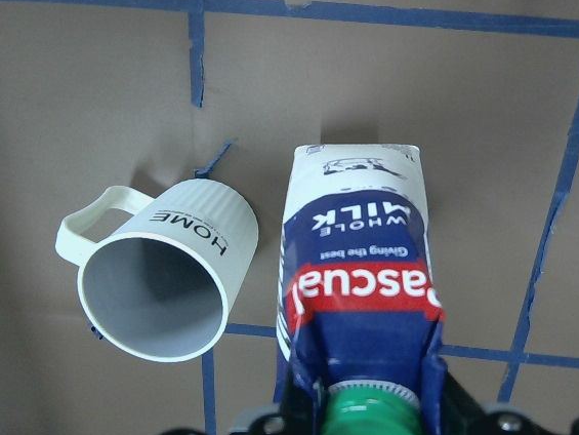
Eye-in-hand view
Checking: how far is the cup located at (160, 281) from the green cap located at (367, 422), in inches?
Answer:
9.3 inches
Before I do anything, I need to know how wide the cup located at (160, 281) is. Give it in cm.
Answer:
10.5 centimeters
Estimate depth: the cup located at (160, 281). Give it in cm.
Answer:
32.2 centimeters
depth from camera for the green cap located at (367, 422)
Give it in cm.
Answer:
12.1 centimeters
